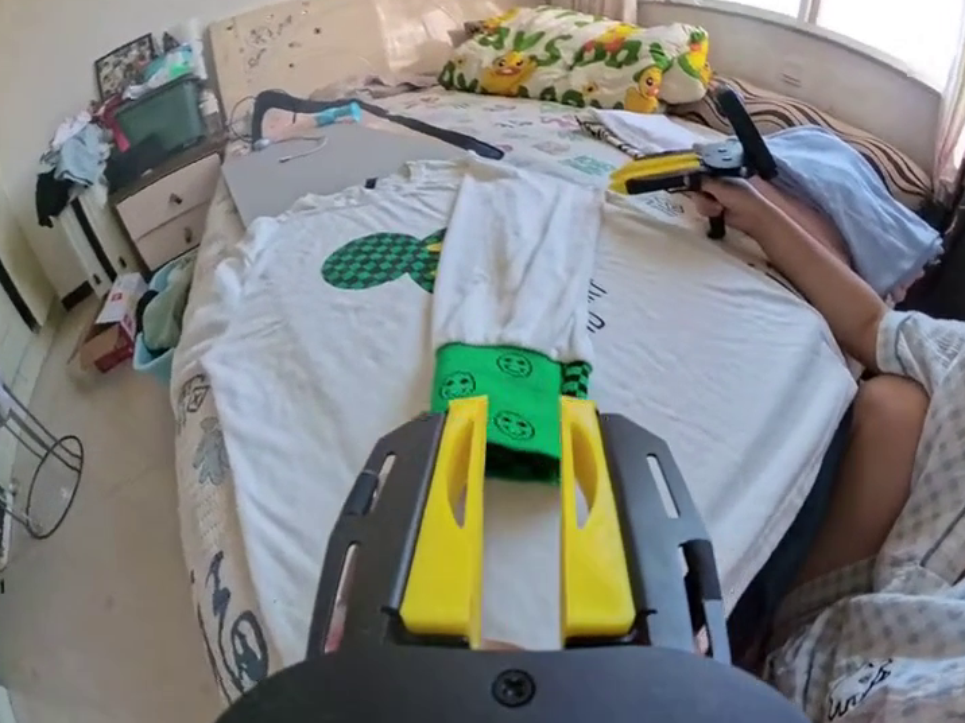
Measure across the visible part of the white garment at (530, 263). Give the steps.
Actual size ~ 18.5 cm
Edges: (440, 253), (592, 270)
Apparent size = sqrt((592 - 440)**2 + (270 - 253)**2) = 153 px
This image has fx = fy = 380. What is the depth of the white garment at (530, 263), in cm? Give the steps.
Depth = focal length * actual size / apparent size = 380 * 18.5 / 153 = 45.9 cm
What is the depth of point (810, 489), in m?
0.29
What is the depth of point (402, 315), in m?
0.38
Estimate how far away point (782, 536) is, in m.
0.26
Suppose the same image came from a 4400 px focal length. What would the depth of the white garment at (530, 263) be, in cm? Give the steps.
Depth = focal length * actual size / apparent size = 4400 * 18.5 / 153 = 532.0 cm
